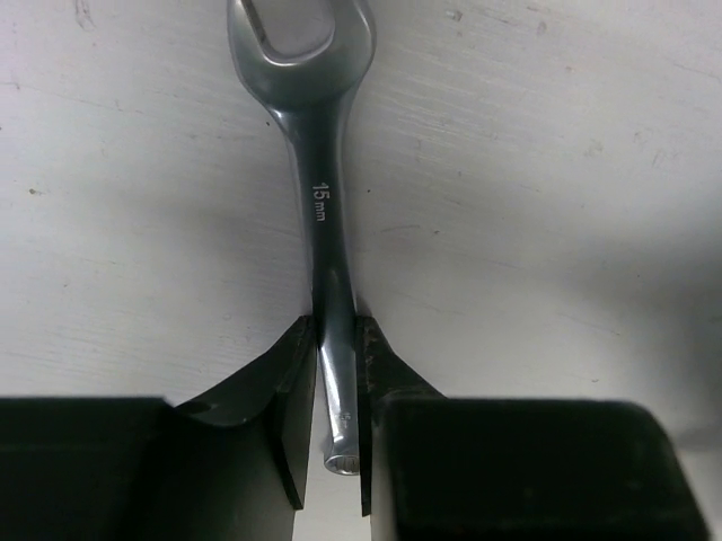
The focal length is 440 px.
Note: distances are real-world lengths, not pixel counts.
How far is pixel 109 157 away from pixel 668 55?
0.436 ft

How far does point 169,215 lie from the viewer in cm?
12.3

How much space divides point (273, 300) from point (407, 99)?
7.4 centimetres

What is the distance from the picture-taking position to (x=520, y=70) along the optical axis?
0.322 feet

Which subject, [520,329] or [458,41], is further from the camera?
[520,329]

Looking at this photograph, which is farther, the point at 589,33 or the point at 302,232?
the point at 302,232

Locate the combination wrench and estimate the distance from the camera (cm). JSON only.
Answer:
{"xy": [325, 203], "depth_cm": 11.7}

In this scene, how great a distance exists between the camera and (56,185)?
0.12 meters

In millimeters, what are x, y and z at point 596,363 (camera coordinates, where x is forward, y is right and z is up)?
(160, 89, -32)

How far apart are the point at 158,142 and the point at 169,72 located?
1.8 centimetres

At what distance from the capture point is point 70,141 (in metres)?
0.11

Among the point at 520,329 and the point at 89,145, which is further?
the point at 520,329

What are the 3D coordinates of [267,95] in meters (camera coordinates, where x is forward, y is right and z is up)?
(0.098, -0.019, 0.040)

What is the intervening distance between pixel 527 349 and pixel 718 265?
0.06m

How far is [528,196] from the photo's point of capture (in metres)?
0.12

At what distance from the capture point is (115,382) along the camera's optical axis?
0.558 feet

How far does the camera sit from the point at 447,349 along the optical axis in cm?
15.6

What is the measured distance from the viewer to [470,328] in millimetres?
149
